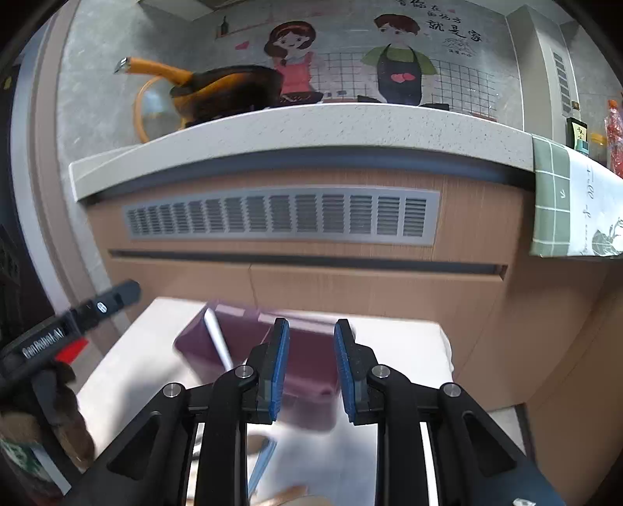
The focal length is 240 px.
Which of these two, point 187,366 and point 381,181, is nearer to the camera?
point 381,181

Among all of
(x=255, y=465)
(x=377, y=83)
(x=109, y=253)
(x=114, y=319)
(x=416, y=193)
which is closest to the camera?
(x=255, y=465)

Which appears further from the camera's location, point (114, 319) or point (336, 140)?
point (114, 319)

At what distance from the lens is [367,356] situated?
0.285 feet

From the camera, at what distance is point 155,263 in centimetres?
44.4

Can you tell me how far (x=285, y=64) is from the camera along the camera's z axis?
2.115 ft

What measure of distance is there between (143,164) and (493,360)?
0.802 m

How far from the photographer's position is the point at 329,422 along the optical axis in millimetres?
214

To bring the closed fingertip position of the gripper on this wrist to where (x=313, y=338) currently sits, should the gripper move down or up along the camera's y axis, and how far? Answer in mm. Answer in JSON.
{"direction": "down", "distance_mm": 42}

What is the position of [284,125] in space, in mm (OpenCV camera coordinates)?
(-31, -167, 254)

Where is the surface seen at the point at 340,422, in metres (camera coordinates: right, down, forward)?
(0.036, 0.189, 0.240)

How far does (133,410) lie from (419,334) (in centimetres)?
46.6

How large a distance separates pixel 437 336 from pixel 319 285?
0.217 m

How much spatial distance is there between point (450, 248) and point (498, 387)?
1.649ft

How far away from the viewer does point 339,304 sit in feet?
1.294

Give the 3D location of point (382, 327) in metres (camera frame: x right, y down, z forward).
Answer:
(0.119, 0.104, 0.368)

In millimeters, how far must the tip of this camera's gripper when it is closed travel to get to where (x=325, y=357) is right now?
143

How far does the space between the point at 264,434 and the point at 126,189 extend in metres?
0.499

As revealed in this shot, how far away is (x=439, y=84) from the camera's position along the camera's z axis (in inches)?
22.52

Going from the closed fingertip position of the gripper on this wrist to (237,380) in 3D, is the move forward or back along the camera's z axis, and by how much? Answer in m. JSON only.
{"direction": "back", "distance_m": 0.058}

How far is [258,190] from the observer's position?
1.071 feet

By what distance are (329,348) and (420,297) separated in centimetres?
19.6

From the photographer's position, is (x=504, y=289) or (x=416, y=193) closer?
(x=416, y=193)

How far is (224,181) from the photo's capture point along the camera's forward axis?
1.079ft

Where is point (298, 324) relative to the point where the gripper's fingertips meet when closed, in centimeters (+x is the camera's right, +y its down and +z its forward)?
(-1.3, 2.8, 12.3)

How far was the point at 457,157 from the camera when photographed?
248 millimetres

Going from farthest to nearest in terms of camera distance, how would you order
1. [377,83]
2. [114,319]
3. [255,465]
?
[377,83], [114,319], [255,465]
